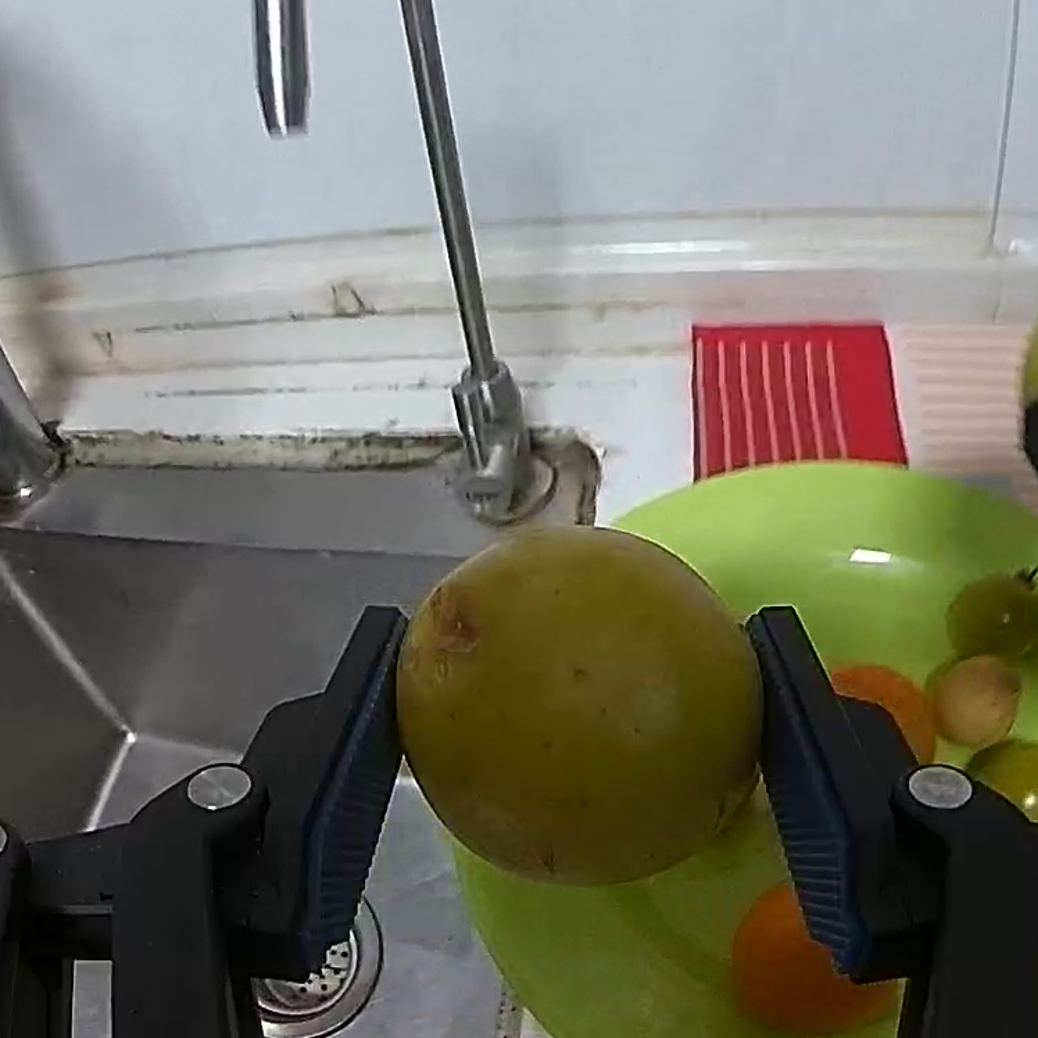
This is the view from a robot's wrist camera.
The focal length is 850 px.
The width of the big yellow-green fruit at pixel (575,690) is 0.043 meters.
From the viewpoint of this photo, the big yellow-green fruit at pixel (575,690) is 0.088 meters away.
